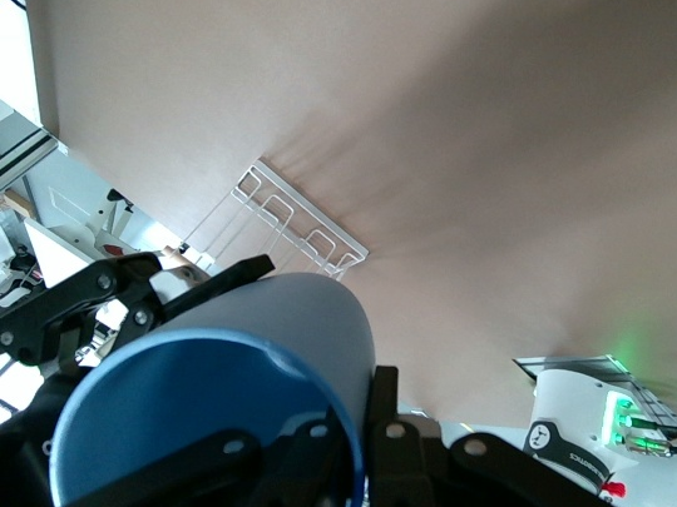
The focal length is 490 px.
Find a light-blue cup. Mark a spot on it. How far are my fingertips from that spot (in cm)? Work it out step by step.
Where the fingertips would meet: pixel (372, 394), depth: about 16.4 cm
Light-blue cup: pixel (277, 351), depth: about 11.2 cm
Ahead = object depth - fingertip depth = 11.2 - 16.4 = -5.2 cm
Right of the fingertips: about -1.9 cm
Down from the fingertips: about -2.9 cm
Straight-line distance = sqrt(ahead^2 + right^2 + down^2) = sqrt((-5.2)^2 + (-1.9)^2 + (-2.9)^2) = 6.2 cm
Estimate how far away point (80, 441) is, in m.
0.130
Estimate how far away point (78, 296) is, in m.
0.200
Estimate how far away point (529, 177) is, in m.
0.504
